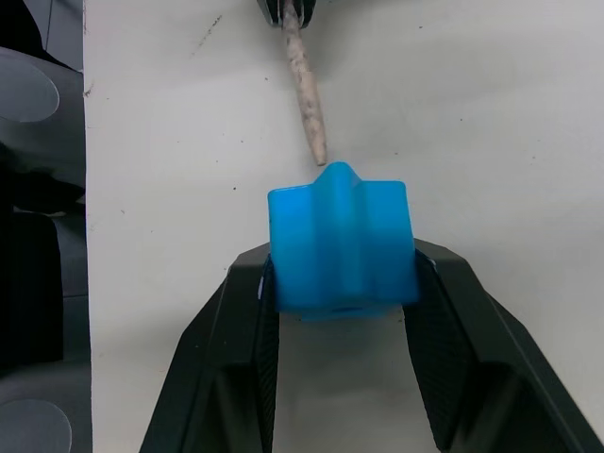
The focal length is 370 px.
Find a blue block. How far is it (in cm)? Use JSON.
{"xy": [343, 249], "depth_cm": 7.3}
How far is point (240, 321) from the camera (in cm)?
6.4
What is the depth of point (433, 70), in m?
0.117
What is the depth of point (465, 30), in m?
0.122
